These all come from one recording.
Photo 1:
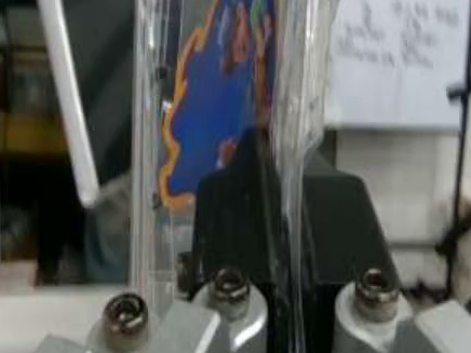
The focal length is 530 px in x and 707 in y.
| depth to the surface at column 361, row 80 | 2.38 m |
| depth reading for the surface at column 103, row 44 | 0.86 m |
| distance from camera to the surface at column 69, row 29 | 0.83 m |
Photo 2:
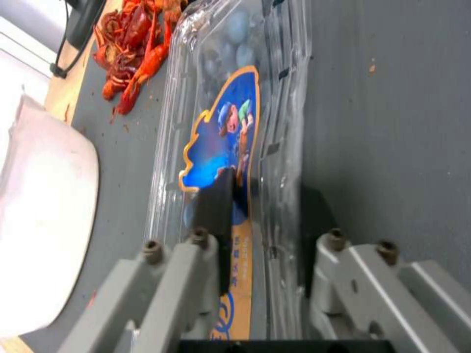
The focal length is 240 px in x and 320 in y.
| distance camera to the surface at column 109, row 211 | 0.27 m |
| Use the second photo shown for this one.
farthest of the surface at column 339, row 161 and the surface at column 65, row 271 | the surface at column 65, row 271 |
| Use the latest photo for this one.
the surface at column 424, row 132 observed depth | 0.10 m |
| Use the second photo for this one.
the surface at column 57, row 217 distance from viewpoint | 0.25 m |
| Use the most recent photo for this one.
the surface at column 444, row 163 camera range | 0.10 m |
